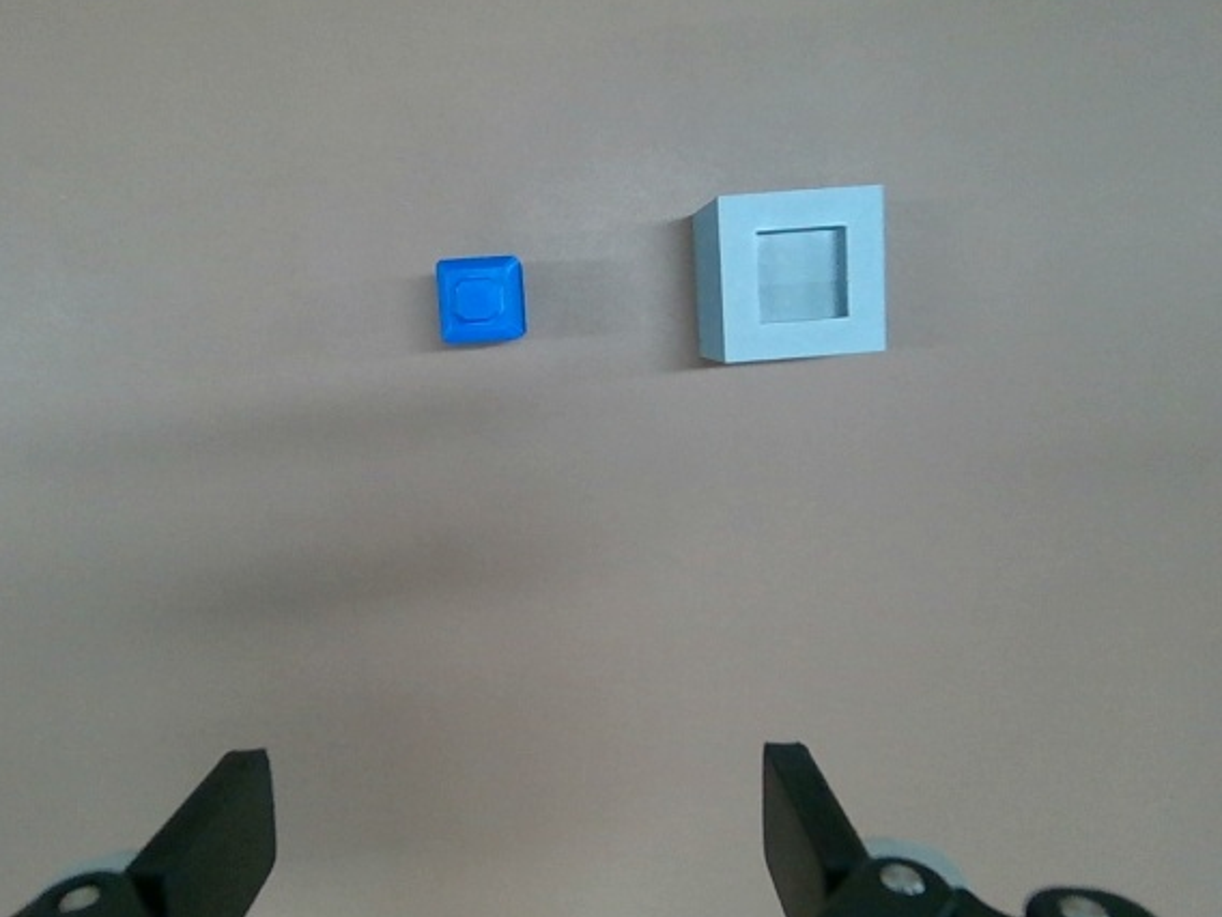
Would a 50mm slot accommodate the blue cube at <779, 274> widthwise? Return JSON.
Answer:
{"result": false}
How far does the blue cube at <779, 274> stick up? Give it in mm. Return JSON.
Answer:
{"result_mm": 79}
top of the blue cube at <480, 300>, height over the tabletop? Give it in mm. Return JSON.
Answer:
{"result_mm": 83}
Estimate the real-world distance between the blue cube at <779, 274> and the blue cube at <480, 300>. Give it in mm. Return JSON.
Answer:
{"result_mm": 166}
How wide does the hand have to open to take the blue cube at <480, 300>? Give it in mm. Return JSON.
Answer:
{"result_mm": 46}
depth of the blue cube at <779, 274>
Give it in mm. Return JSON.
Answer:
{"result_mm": 460}
